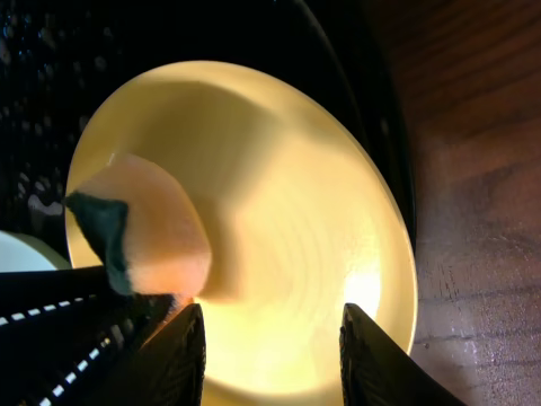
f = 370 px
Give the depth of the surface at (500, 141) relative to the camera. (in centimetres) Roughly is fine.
about 14 centimetres

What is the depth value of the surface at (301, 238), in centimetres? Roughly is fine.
about 17 centimetres

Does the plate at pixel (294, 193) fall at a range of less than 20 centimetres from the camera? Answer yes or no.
yes

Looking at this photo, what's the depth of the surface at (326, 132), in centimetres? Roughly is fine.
about 15 centimetres

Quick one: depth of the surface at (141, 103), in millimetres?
about 172 millimetres

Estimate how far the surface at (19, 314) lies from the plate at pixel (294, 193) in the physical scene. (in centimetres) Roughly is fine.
about 11 centimetres

